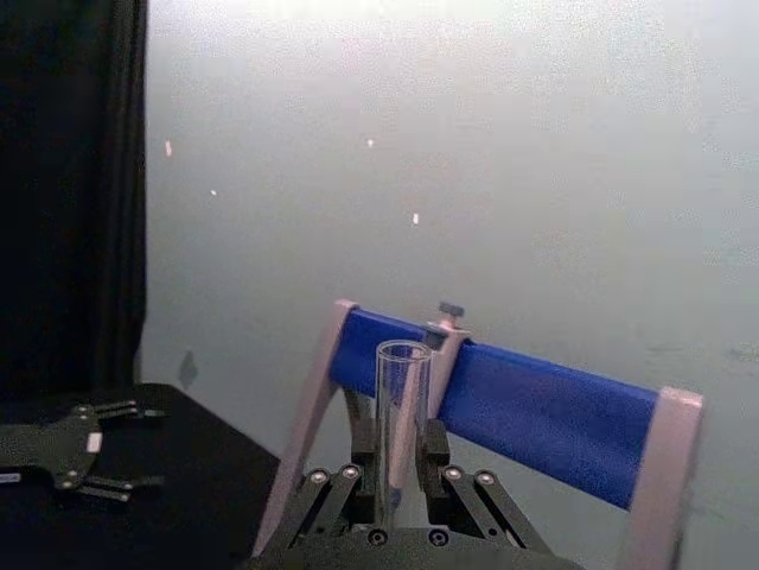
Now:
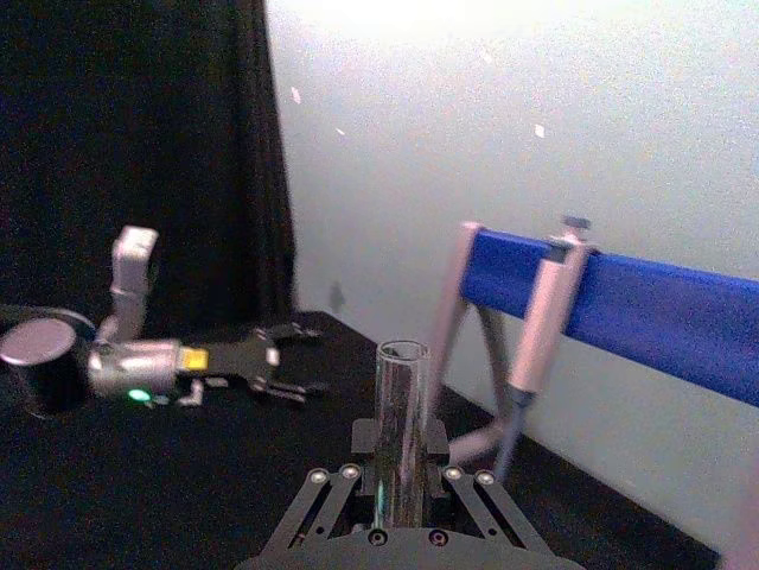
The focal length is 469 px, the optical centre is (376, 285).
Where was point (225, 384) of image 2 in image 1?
[17, 479]
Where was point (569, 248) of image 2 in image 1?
[444, 335]
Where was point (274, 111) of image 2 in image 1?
[139, 162]
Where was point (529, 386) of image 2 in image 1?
[399, 484]
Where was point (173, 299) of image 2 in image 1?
out of view
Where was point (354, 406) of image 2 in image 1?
[195, 504]
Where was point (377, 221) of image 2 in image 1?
[243, 291]
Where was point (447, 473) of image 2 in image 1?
on the gripper
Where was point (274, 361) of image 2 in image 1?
[95, 449]
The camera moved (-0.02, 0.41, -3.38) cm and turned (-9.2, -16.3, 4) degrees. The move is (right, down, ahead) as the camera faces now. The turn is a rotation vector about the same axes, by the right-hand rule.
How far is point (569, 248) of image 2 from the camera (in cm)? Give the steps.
Same point in image 1: (444, 335)
Lens distortion: small
Corrected for the turn = (444, 335) rotated by (9.2, 16.3, -4) degrees = (591, 250)
Shift in x = 591 − 569 = 22 px
Pixels from centre = 591 − 376 = 215 px
Depth = (focal length × move right − pixels from centre × move ahead) / shift = (469 × (-0.02) − 215 × (-3.38)) / 22 = (-9.38 − (-726.7)) / 22 = 717.32 / 22 = 32.6 cm
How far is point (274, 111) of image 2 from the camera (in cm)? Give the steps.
Same point in image 1: (139, 162)
Lens distortion: small
Corrected for the turn = (139, 162) rotated by (9.2, 16.3, -4) degrees = (272, 106)
Shift in y = 106 − 111 = -5 px, too small to triangulate
Depth ≈ 102.3 cm
